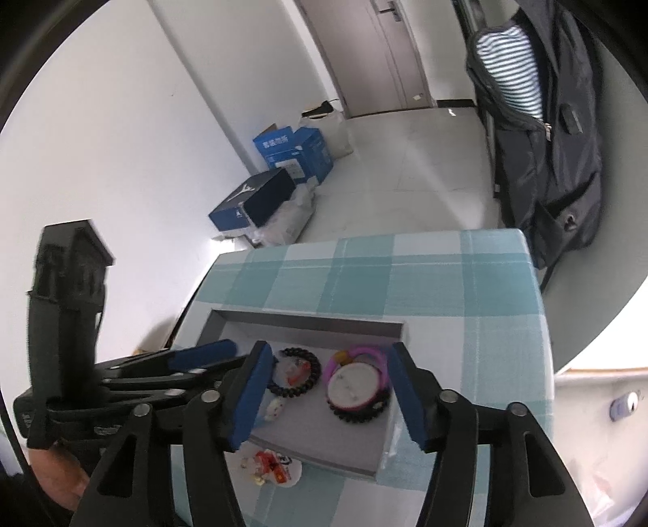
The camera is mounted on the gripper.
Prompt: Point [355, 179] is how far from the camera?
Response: It's roughly 1240 mm from the lens.

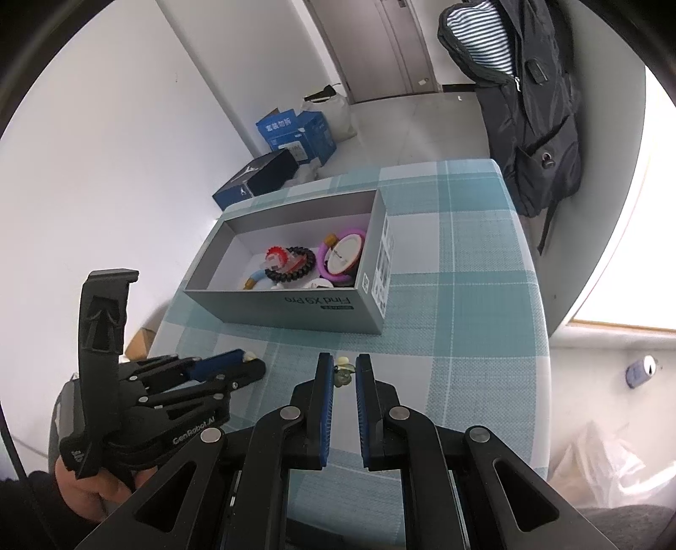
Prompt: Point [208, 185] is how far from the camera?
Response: It's roughly 1014 mm from the lens.

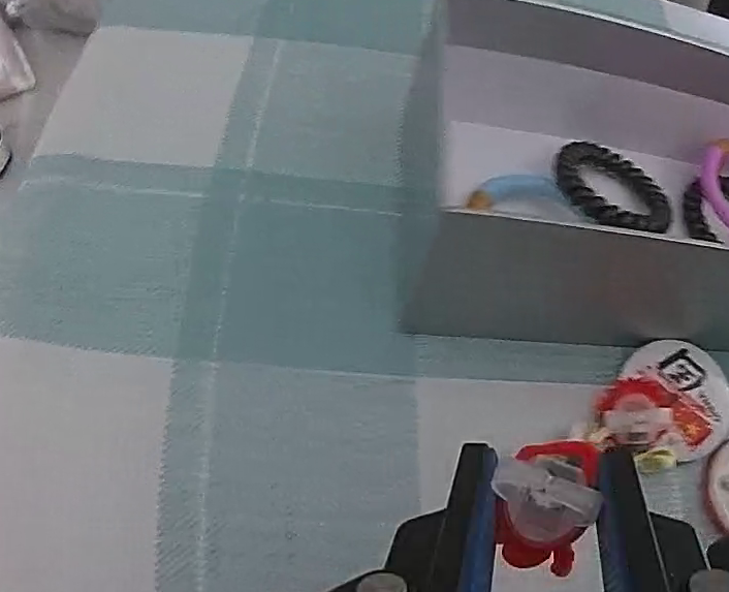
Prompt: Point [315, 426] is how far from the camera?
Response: It's roughly 181 mm from the lens.

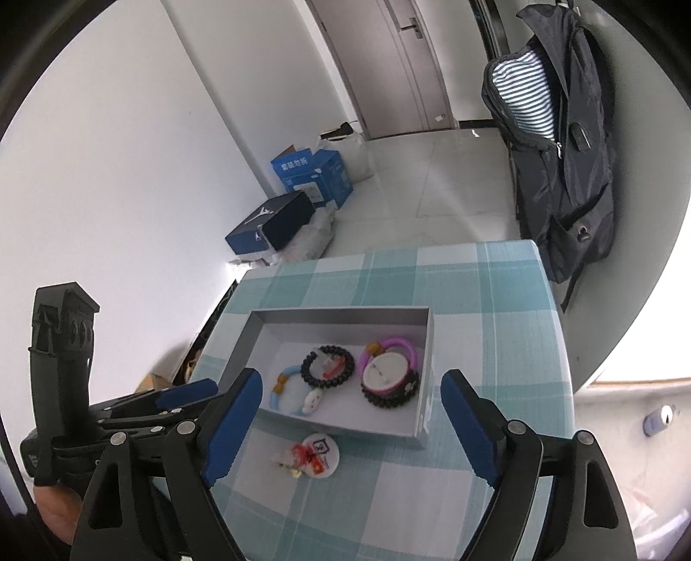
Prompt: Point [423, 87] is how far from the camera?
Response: It's roughly 1642 mm from the lens.

